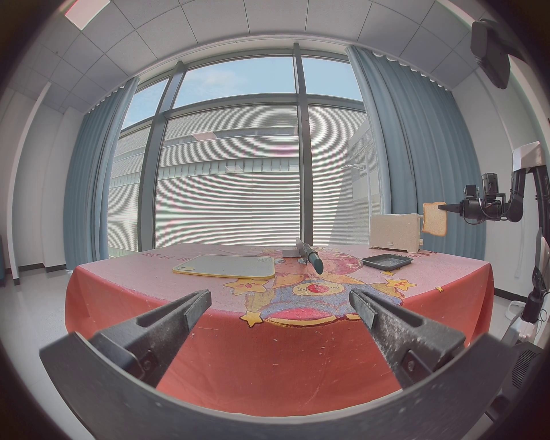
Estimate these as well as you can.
Question: Where along the depth axis is pixel (188, 302), counting from the camera in inches?
Answer: about 2.9 inches

Question: Can you measure pixel (170, 219) to pixel (301, 330) in inches?
Answer: about 54.2 inches

Question: Tell me how far it is between pixel (156, 144) and pixel (241, 174). In inches, please.
Answer: about 38.9 inches

Question: What's the camera depth reading for pixel (313, 192) in inches?
Answer: about 41.5 inches

